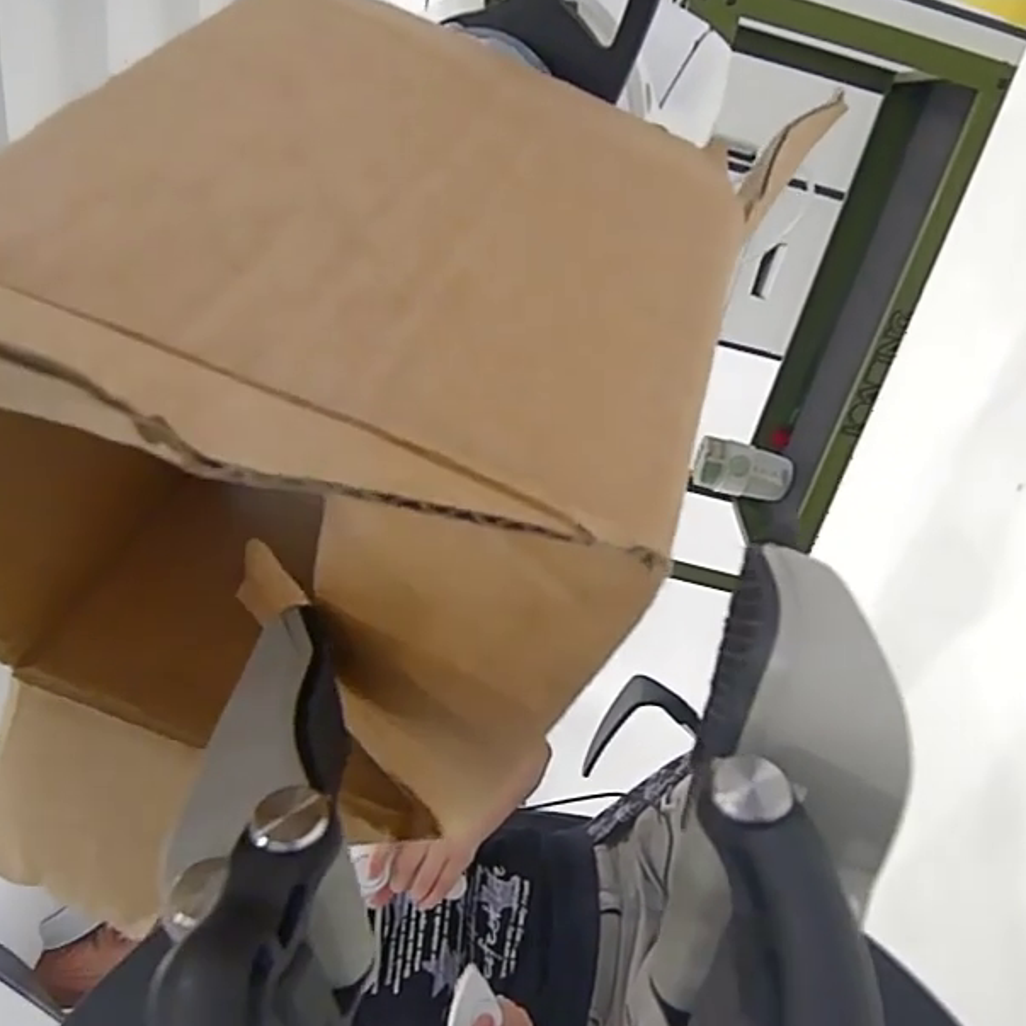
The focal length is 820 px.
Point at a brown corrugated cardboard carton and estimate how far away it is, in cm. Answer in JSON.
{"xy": [332, 286], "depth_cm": 8.7}
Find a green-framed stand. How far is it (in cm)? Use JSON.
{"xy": [892, 198], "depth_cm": 107.5}
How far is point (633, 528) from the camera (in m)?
0.085
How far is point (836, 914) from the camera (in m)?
0.074
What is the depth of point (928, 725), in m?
0.433
